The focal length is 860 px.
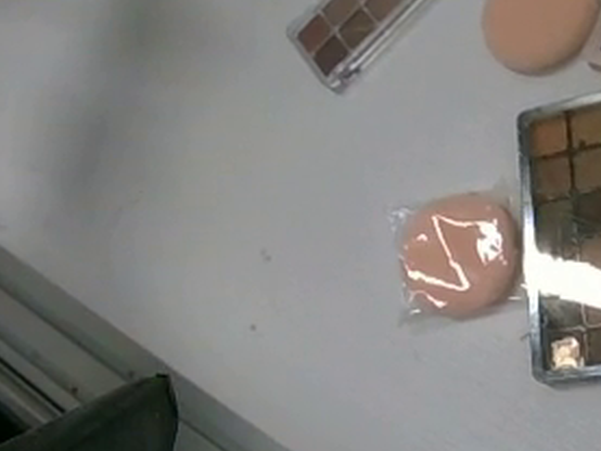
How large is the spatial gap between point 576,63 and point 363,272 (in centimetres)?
14.8

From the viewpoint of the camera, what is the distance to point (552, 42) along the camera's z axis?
0.40m

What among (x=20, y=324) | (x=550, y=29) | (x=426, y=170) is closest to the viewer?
(x=550, y=29)

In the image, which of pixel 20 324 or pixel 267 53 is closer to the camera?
pixel 267 53

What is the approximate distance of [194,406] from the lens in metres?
0.49

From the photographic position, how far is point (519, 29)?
0.41m

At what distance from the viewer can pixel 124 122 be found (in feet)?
1.92

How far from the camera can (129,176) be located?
1.866 feet

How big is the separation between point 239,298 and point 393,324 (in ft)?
0.34

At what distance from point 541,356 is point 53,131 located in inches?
15.72

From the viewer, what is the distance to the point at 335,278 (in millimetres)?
450

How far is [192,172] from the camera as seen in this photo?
53.6 centimetres

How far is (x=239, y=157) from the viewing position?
515 millimetres

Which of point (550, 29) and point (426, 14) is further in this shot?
point (426, 14)

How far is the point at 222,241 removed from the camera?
0.51 meters

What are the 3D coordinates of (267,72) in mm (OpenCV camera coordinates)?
(-17, -89, 518)

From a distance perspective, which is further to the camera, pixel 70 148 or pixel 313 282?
pixel 70 148

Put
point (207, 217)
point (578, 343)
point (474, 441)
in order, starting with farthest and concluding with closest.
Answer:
point (207, 217) > point (474, 441) > point (578, 343)

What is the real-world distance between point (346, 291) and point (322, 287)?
0.051 feet

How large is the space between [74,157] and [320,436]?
0.923ft

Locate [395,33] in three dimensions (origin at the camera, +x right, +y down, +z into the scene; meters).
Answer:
(0.052, -0.103, 0.468)

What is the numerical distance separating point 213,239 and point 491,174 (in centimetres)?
17.7

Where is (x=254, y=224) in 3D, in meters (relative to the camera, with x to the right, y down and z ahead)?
(-0.024, 0.000, 0.494)
